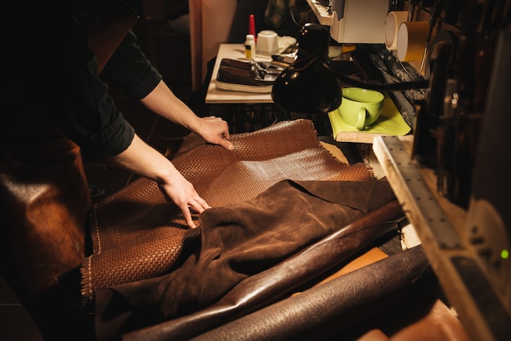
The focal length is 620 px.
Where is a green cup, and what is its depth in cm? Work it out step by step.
Position in the image: (361, 107)
Opposite edges: (339, 113), (384, 98)
Apparent span = √((384 − 339)² + (113 − 98)²) = 47 px
Actual span ≈ 12.0 cm
Depth = focal length × actual span / apparent span = 620 × 12.0 / 47 = 158.3 cm
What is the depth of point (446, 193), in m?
0.935
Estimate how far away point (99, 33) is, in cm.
129.8
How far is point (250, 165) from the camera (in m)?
1.512
